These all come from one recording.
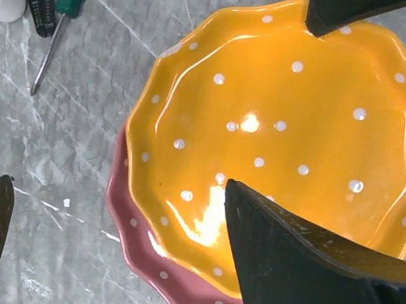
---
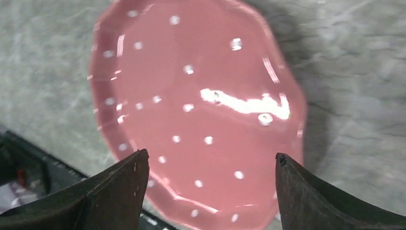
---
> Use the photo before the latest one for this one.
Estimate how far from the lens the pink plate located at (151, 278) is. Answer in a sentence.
The pink plate located at (151, 278) lies at roughly 29 centimeters from the camera.
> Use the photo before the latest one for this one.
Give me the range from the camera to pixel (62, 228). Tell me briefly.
The camera sees pixel (62, 228) at a depth of 32 centimeters.
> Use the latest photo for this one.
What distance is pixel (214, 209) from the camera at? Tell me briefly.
Measured from the camera, pixel (214, 209) is 25 centimeters away.
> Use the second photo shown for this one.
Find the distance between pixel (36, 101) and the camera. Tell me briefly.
The picture puts pixel (36, 101) at a depth of 40 centimeters.
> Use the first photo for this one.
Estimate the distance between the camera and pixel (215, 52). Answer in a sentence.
From where the picture was taken, pixel (215, 52) is about 28 centimeters away.
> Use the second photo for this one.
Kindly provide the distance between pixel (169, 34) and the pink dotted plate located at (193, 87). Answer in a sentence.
The distance of pixel (169, 34) from the pink dotted plate located at (193, 87) is about 4 centimeters.
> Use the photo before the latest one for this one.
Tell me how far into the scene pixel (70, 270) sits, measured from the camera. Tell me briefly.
Pixel (70, 270) sits 32 centimeters from the camera.
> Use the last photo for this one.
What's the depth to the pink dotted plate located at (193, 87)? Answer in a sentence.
The distance from the camera to the pink dotted plate located at (193, 87) is 22 centimeters.
